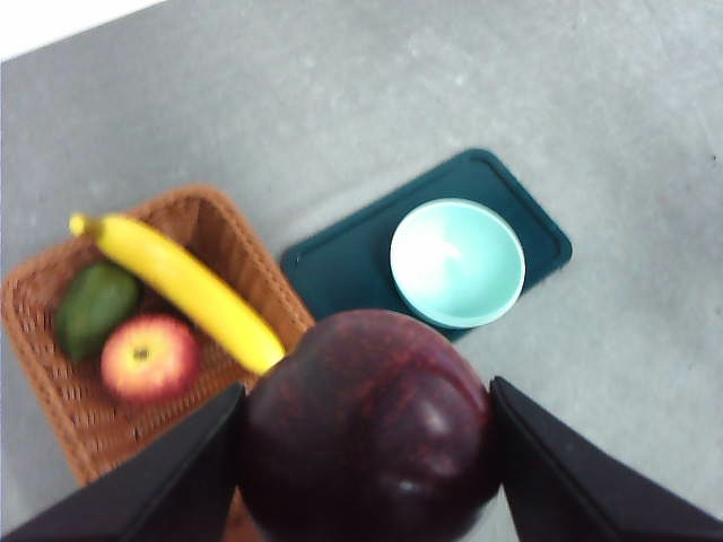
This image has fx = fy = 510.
[request] Less than 130cm between the lens and the green bowl near (458, 263)?
A) Yes
B) No
[reply] A
[request] Can you measure point (397, 287) to point (168, 332)?
A) 19cm
B) 12cm
C) 8cm
D) 5cm
[reply] A
[request] Do you think point (168, 332) or the plum near (369, 427) is closer to the camera?
A) point (168, 332)
B) the plum near (369, 427)
[reply] B
[request] For this image, is point (131, 227) less than 20cm away from the camera?
A) Yes
B) No
[reply] B
[request] From this vantage point, how far off is point (185, 18)?
A) 106cm
B) 34cm
C) 186cm
D) 60cm
[reply] D
